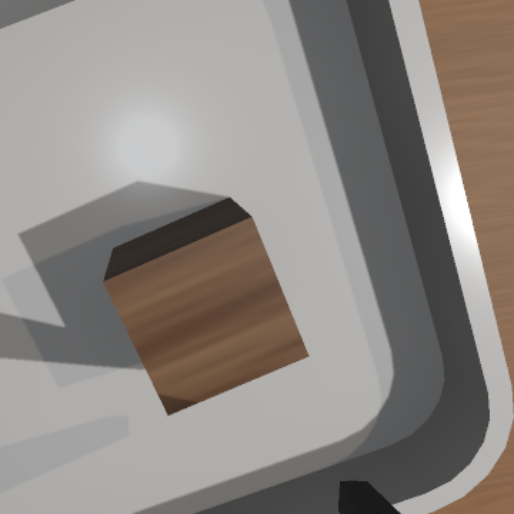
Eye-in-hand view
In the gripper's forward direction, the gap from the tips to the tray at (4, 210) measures 5 cm.
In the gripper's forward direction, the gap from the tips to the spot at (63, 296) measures 5 cm.
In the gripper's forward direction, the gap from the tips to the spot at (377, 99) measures 4 cm.
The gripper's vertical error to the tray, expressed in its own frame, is 4 cm up.
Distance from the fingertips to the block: 4 cm.
